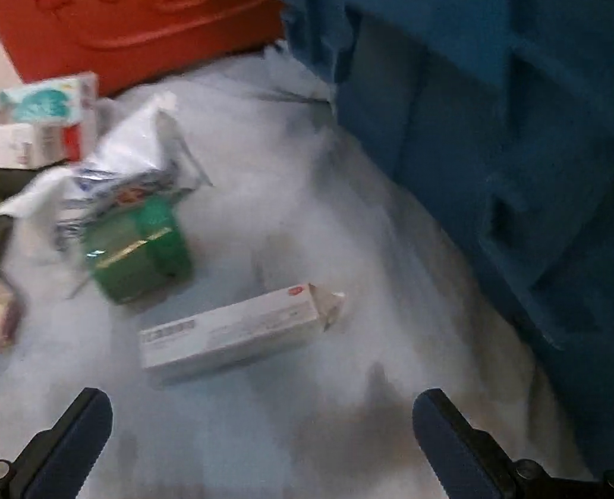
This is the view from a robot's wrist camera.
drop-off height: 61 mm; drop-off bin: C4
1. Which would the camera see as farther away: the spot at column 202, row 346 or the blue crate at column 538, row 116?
the spot at column 202, row 346
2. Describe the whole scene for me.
A gripper's two dark fingers reach in over a surface covered with wrinkled pale cloth. A slim white box lies in the middle, with a green roll, a crumpled white packet and a small carton to its upper left. A blue plastic crate stands on the right, and a red-orange object sits at the top left.
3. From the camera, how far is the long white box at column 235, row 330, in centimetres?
13.7 cm
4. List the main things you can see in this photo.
Long white box, green roll, crumpled packet, small carton, blue crate, red-orange object, pale cloth
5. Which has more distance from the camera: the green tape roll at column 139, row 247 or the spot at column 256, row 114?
the spot at column 256, row 114
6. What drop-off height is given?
61 mm
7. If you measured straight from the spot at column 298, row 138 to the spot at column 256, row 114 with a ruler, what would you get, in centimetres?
3.6 cm
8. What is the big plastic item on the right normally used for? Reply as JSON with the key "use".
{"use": "storing and carrying things"}
